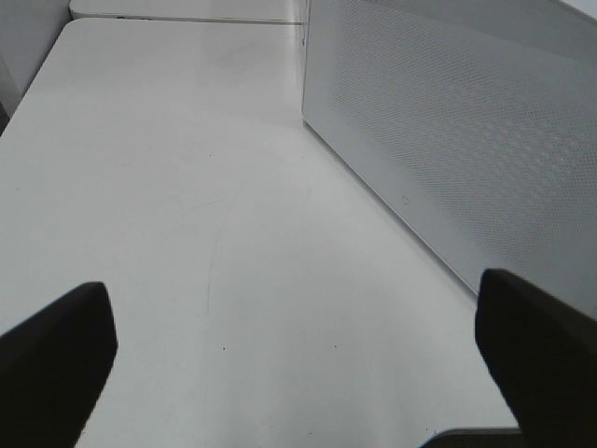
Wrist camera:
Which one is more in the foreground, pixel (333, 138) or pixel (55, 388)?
Pixel (55, 388).
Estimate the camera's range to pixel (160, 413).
34.4 cm.
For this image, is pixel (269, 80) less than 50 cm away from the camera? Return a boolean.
False
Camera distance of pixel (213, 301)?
40.4 cm.
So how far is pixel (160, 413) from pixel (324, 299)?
15.7 cm.
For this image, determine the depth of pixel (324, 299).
40.8 cm.
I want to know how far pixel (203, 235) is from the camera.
44.9 cm.
